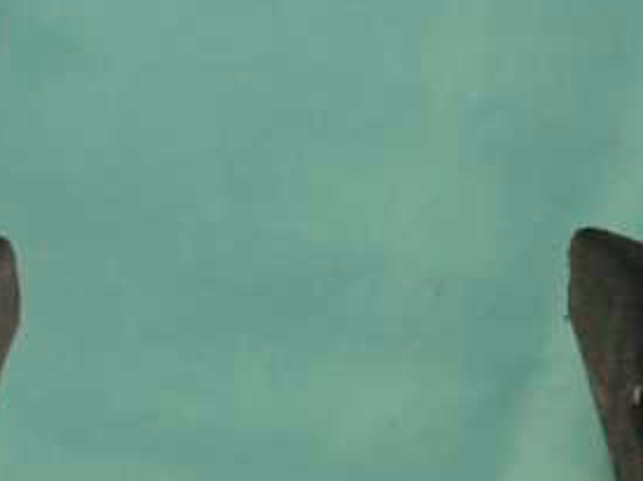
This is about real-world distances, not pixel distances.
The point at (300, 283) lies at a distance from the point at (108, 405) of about 64 mm.
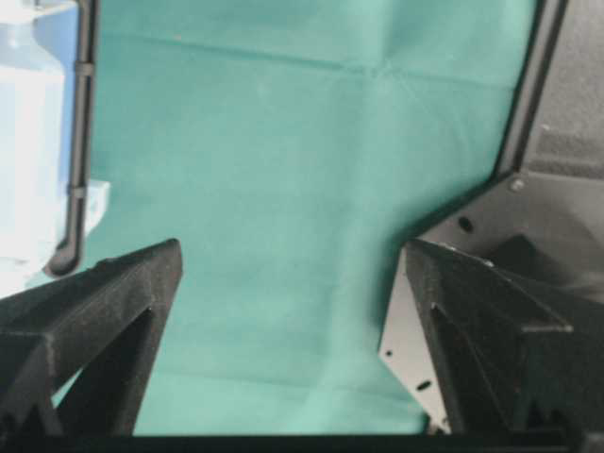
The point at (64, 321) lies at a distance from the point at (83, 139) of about 211 mm.
